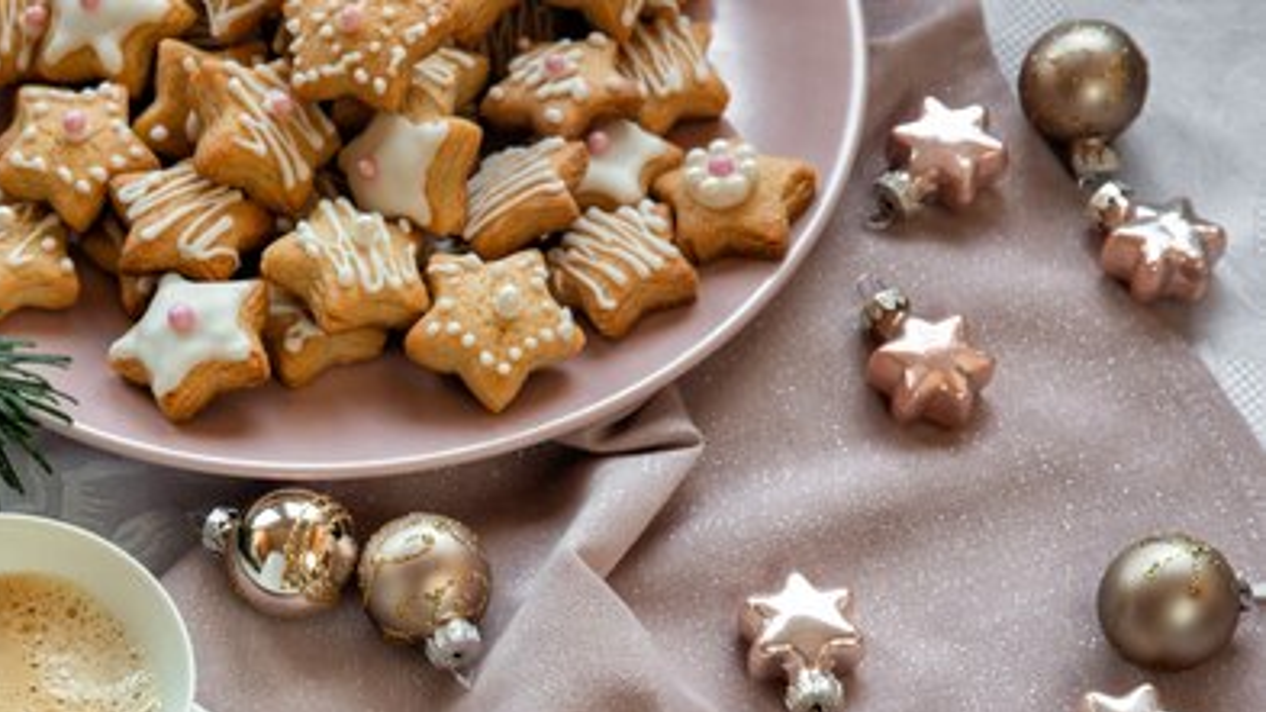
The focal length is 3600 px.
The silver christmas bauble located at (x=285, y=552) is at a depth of 84.5 cm.
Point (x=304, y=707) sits 85.4 cm from the camera.
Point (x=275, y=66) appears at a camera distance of 87.4 cm.
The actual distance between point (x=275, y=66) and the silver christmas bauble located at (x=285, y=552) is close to 12.3 cm.
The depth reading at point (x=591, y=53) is 87.9 cm.
